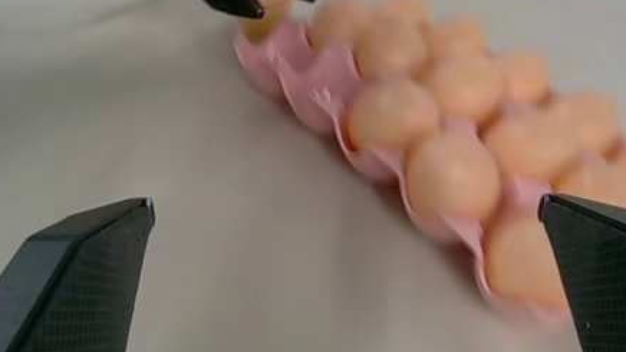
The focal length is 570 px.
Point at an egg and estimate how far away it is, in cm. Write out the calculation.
Position in the image: (452, 176)
Edges: (405, 170), (499, 179)
Size in the image = √((499 - 405)² + (179 - 170)²) = 94 px
Real size ≈ 4.1 cm
Distance from the camera = focal length × real size / size in the image = 570 × 4.1 / 94 = 24.9 cm
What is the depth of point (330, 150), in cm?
30.8
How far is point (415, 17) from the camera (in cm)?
37.2
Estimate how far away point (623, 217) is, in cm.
8.2
